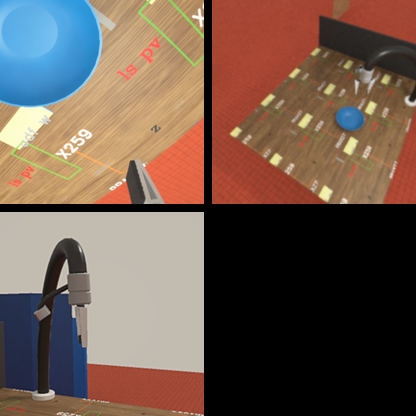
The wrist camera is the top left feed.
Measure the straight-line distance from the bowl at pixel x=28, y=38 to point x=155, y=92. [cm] About 23.3 cm
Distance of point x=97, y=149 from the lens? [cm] About 50.6 cm
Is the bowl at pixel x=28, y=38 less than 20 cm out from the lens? No
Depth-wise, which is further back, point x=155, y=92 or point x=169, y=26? Point x=155, y=92
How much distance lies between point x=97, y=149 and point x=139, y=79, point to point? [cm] About 16.9 cm
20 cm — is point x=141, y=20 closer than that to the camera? No
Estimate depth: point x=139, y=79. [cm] About 42.3 cm
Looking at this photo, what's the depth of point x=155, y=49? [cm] About 39.4 cm
